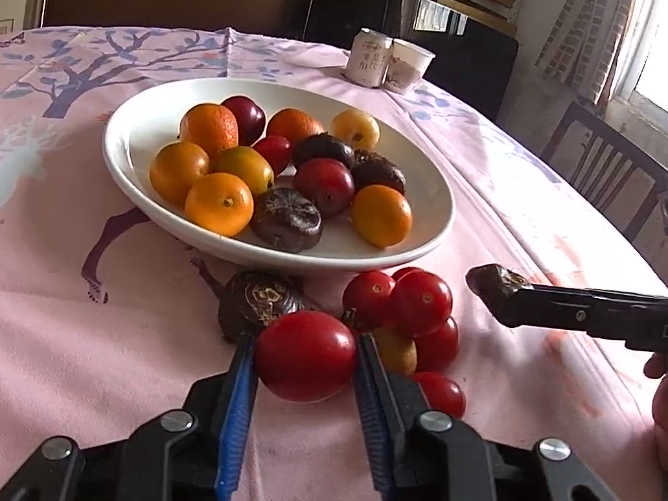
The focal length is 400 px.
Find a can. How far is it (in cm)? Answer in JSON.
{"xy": [372, 48], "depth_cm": 57.0}
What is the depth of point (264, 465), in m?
0.135
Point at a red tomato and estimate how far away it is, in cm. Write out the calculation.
Location: (304, 355)
Edge pixels: (254, 356), (356, 356)
Size in the image = 356 - 254 = 102 px
Real size: about 3.0 cm
Distance from the camera = focal length * real size / size in the image = 400 * 3.0 / 102 = 11.8 cm
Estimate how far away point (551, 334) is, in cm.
23.6
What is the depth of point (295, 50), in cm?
67.5
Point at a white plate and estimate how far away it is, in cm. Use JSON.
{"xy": [146, 121], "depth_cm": 27.9}
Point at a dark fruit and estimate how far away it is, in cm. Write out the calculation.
Location: (322, 179)
Edge pixels: (306, 162), (348, 206)
Size in the image = sqrt((348 - 306)^2 + (206 - 162)^2) = 61 px
Real size: about 3.8 cm
Distance from the camera = focal length * real size / size in the image = 400 * 3.8 / 61 = 24.9 cm
